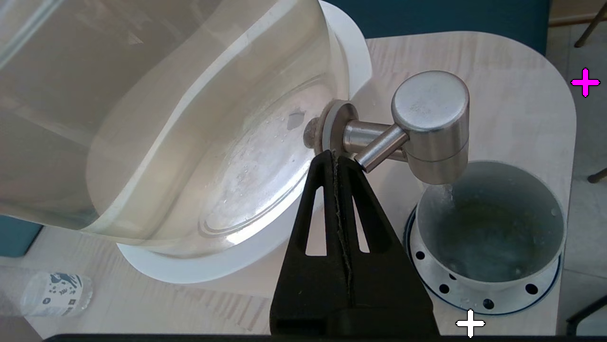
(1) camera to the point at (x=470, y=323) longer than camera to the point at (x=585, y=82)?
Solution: nope
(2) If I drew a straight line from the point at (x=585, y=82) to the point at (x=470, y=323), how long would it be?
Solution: 1095 millimeters
